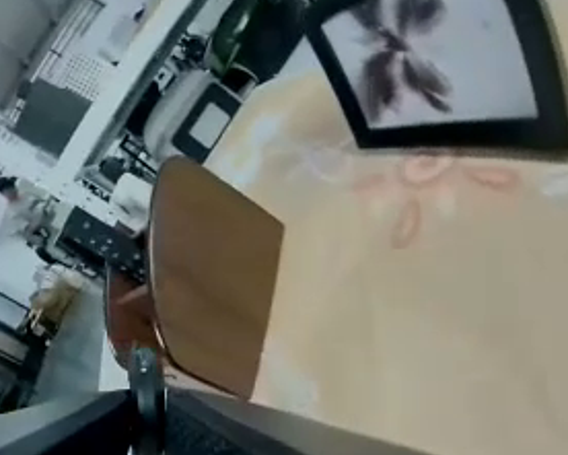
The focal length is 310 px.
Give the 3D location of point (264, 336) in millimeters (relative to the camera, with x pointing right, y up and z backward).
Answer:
(-11, -79, -227)

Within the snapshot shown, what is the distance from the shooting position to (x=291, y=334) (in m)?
0.214

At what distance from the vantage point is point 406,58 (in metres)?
0.184

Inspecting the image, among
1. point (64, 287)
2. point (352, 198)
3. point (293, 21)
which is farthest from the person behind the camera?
point (64, 287)

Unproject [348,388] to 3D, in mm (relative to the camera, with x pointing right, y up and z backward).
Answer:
(38, -82, -163)

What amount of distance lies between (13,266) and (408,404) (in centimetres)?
649.1

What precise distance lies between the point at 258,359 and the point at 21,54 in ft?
4.066

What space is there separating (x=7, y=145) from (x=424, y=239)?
2.400ft

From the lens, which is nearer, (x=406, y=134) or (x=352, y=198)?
(x=406, y=134)

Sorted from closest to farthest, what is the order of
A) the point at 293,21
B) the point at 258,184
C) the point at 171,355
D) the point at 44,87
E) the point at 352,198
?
the point at 171,355
the point at 352,198
the point at 258,184
the point at 44,87
the point at 293,21

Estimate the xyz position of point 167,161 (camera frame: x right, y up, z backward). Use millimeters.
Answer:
(-84, 51, -222)

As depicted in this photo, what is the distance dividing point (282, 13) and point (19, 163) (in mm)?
934

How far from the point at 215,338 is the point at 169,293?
0.141 feet

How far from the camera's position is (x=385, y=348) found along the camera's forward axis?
163 mm

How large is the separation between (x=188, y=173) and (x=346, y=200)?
0.399 feet

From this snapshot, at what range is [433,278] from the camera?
0.549 ft

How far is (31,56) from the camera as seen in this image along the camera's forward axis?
0.826 meters

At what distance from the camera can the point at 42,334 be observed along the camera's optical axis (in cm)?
389.1

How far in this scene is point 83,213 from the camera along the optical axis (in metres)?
0.199

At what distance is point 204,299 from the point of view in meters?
0.200

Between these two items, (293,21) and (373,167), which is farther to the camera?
(293,21)

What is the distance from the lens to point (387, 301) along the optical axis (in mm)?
179

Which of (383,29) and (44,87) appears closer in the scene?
(383,29)
